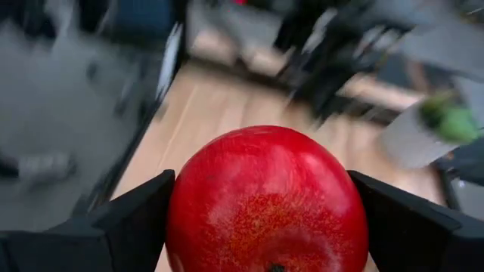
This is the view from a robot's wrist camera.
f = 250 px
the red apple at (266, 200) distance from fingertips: 34 millimetres.
